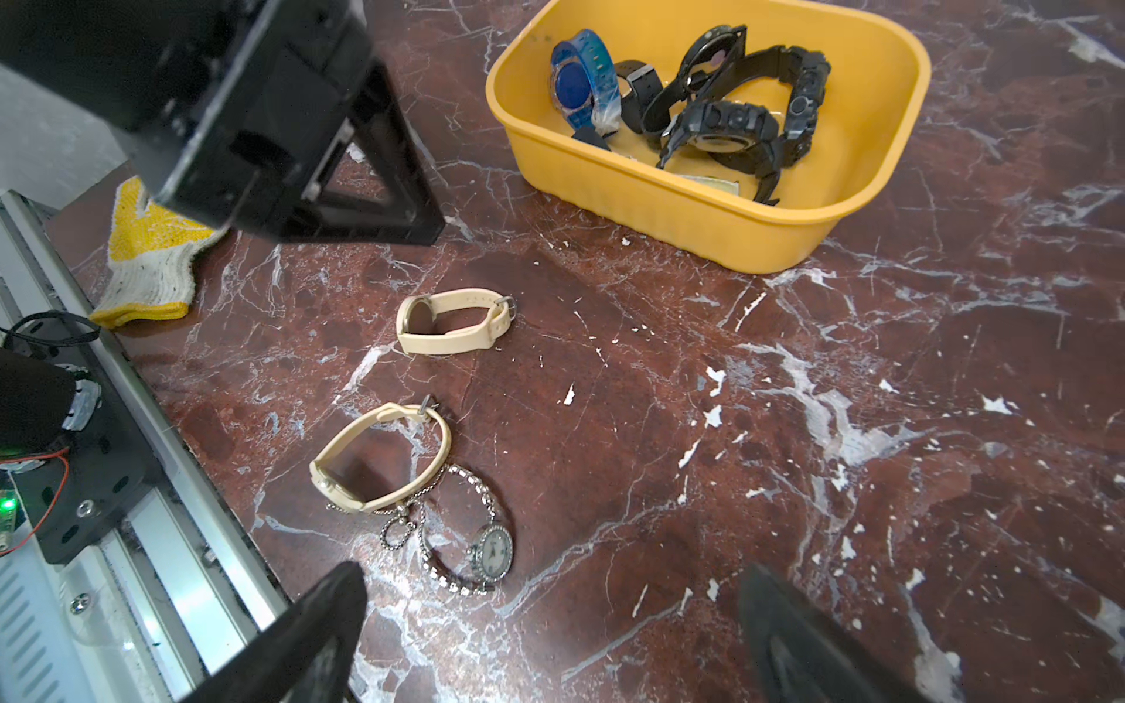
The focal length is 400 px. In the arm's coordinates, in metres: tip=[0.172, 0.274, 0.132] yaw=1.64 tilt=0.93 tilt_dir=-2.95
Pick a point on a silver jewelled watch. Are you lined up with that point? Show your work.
Silver jewelled watch: at (494, 549)
Where the gripper would land if lowered vertically: (589, 572)
Gap right in the picture ≈ -0.048 m
Gap up in the picture ≈ 0.009 m
Picture right, in the arm's axes = (cos(yaw), sin(yaw)) = (cos(1.64), sin(1.64)) = (-0.069, 0.998)
Picture up, in the arm's axes = (-sin(yaw), cos(yaw)) = (-0.998, -0.069)
Move = gap right * picture right + gap up * picture up = -0.048 * (-0.069, 0.998) + 0.009 * (-0.998, -0.069) = (-0.006, -0.049) m
New position = tip + move = (0.172, 0.274) + (-0.006, -0.049) = (0.166, 0.225) m
Distance to move = sqrt((-0.006)^2 + (-0.049)^2) = 0.049 m
Lined up (within 0.02 m)? 0.049 >= 0.02, so no
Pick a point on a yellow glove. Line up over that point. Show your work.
Yellow glove: at (153, 255)
Where the gripper would land if lowered vertically: (589, 572)
Gap right in the picture ≈ -0.349 m
Gap up in the picture ≈ 0.214 m
Picture right, in the arm's axes = (cos(yaw), sin(yaw)) = (cos(1.64), sin(1.64)) = (-0.069, 0.998)
Picture up, in the arm's axes = (-sin(yaw), cos(yaw)) = (-0.998, -0.069)
Move = gap right * picture right + gap up * picture up = -0.349 * (-0.069, 0.998) + 0.214 * (-0.998, -0.069) = (-0.189, -0.363) m
New position = tip + move = (0.172, 0.274) + (-0.189, -0.363) = (-0.017, -0.089) m
Distance to move = sqrt((-0.189)^2 + (-0.363)^2) = 0.409 m
Lined up to begin with (within 0.02 m)? 0.409 >= 0.02, so no
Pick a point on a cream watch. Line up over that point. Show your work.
Cream watch: at (444, 345)
Where the gripper would land if lowered vertically: (589, 572)
Gap right in the picture ≈ -0.086 m
Gap up in the picture ≈ 0.119 m
Picture right, in the arm's axes = (cos(yaw), sin(yaw)) = (cos(1.64), sin(1.64)) = (-0.069, 0.998)
Picture up, in the arm's axes = (-sin(yaw), cos(yaw)) = (-0.998, -0.069)
Move = gap right * picture right + gap up * picture up = -0.086 * (-0.069, 0.998) + 0.119 * (-0.998, -0.069) = (-0.113, -0.094) m
New position = tip + move = (0.172, 0.274) + (-0.113, -0.094) = (0.059, 0.180) m
Distance to move = sqrt((-0.113)^2 + (-0.094)^2) = 0.147 m
Lined up to begin with (within 0.02 m)? 0.147 >= 0.02, so no
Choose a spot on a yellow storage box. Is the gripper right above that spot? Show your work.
Yellow storage box: at (668, 208)
Where the gripper would land if lowered vertically: (589, 572)
Gap right in the picture ≈ 0.057 m
Gap up in the picture ≈ 0.181 m
Picture right, in the arm's axes = (cos(yaw), sin(yaw)) = (cos(1.64), sin(1.64)) = (-0.069, 0.998)
Picture up, in the arm's axes = (-sin(yaw), cos(yaw)) = (-0.998, -0.069)
Move = gap right * picture right + gap up * picture up = 0.057 * (-0.069, 0.998) + 0.181 * (-0.998, -0.069) = (-0.185, 0.044) m
New position = tip + move = (0.172, 0.274) + (-0.185, 0.044) = (-0.013, 0.318) m
Distance to move = sqrt((-0.185)^2 + 0.044^2) = 0.190 m
Lined up (within 0.02 m)? 0.190 >= 0.02, so no
